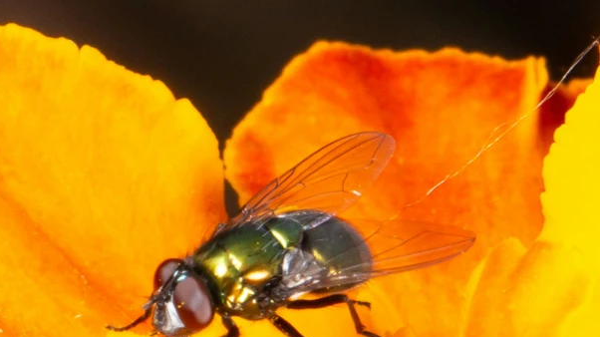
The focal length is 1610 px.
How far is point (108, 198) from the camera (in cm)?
4.8
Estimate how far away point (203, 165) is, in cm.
4.8
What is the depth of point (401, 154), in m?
0.051
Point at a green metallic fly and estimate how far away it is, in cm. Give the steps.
Location: (293, 257)
Opposite edges: (114, 329), (454, 227)
Size in the image = sqrt((454 - 114)**2 + (329 - 227)**2) = 355 px
Actual size ~ 1.1 cm
Distance = focal length * actual size / size in the image = 1610 * 1.1 / 355 = 5.0 cm
